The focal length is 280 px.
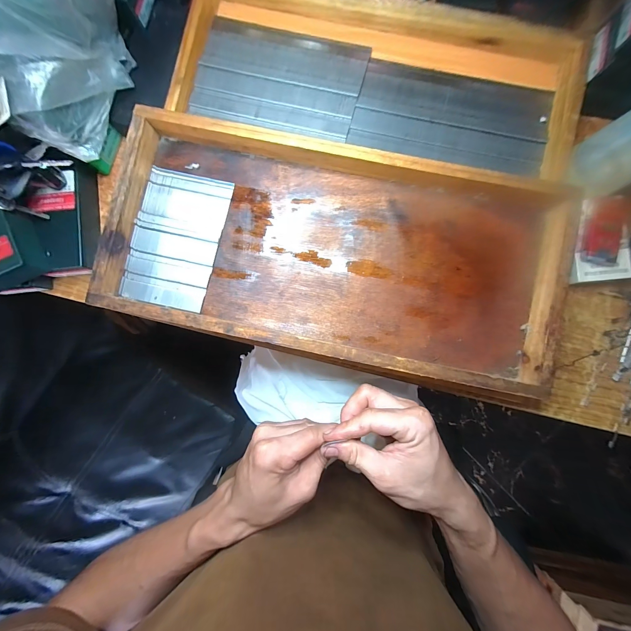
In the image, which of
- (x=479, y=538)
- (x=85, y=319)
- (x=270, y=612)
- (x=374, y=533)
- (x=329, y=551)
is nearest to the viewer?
(x=270, y=612)

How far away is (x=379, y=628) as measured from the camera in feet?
0.69

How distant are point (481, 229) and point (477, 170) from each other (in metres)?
0.06

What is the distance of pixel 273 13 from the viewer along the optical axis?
331mm

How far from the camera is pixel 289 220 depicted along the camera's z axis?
0.29 meters

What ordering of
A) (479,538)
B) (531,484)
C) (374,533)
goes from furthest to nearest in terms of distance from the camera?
(531,484) > (374,533) > (479,538)

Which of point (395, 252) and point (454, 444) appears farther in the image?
point (454, 444)

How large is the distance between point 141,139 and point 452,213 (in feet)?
1.04

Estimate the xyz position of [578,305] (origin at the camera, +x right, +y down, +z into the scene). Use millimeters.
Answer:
(298, -11, 314)

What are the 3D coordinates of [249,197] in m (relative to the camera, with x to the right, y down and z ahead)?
(-0.069, -0.123, 0.289)

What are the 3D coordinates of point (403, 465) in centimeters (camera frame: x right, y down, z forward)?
(7.5, 12.8, 23.8)

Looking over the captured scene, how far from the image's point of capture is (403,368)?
250mm

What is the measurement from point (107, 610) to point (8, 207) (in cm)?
41.0

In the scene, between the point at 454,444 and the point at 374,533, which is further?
the point at 454,444

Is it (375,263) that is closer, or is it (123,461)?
(375,263)

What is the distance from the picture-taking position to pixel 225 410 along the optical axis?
2.234 ft

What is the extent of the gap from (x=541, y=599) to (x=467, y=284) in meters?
0.31

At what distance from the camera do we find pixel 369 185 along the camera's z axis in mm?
287

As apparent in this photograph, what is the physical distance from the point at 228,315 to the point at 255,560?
0.22m

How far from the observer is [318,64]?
0.32 m

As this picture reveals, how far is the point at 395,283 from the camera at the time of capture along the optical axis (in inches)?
11.05

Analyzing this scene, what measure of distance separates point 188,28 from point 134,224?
224 millimetres

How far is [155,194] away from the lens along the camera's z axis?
291 millimetres
